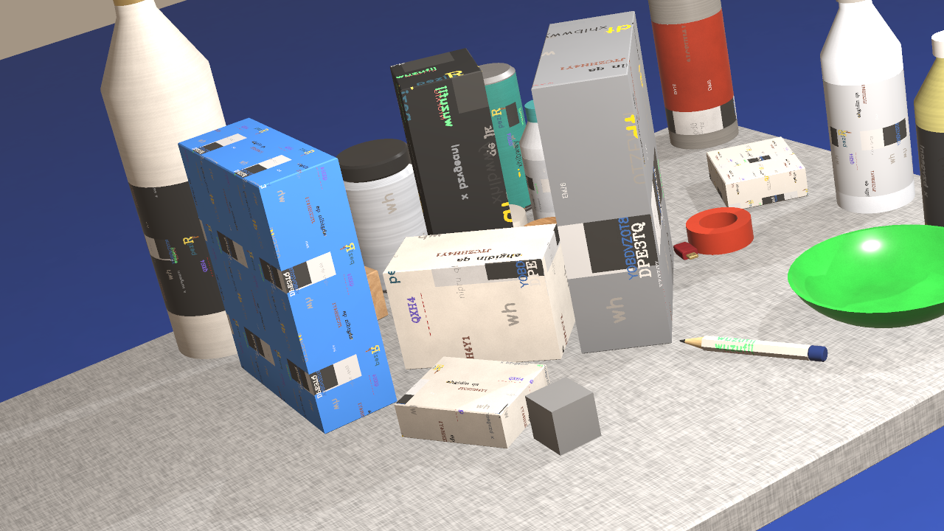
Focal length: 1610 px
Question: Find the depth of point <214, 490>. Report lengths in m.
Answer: 1.13 meters

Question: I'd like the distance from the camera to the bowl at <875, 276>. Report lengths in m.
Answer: 1.22 meters

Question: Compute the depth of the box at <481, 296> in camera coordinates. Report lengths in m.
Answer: 1.20 meters

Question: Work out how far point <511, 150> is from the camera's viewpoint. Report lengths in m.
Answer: 1.46 meters

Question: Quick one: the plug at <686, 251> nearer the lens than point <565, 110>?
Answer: no

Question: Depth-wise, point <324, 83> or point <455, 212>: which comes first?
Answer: point <455, 212>

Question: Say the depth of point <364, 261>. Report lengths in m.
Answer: 1.37 meters

